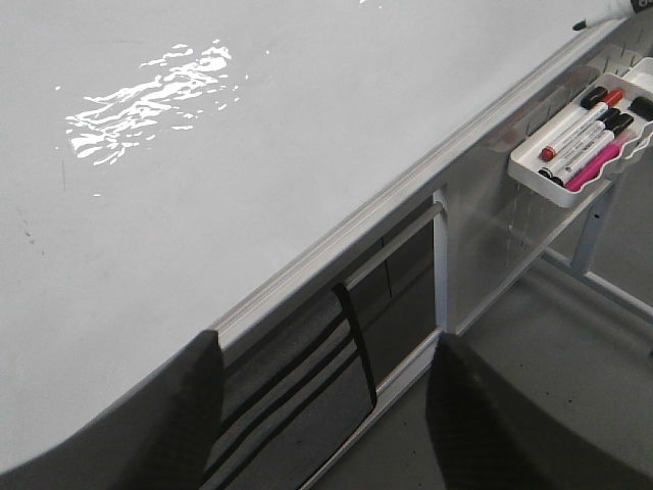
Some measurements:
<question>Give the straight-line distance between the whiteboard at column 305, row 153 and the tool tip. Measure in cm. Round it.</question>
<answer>24</answer>
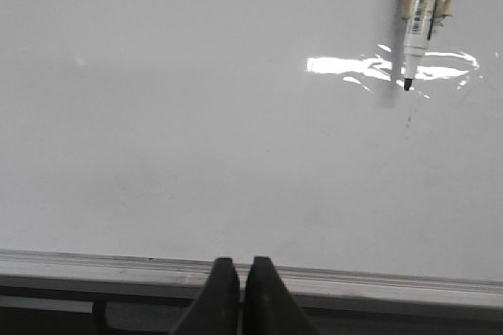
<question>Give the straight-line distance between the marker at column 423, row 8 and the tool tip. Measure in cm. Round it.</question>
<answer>22</answer>
